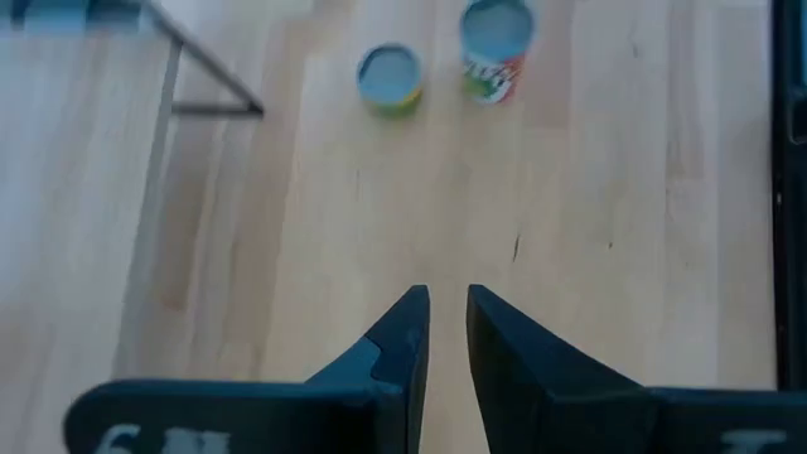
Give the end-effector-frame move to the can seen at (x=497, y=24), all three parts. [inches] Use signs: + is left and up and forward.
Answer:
(-2.6, 4.1, 11.5)
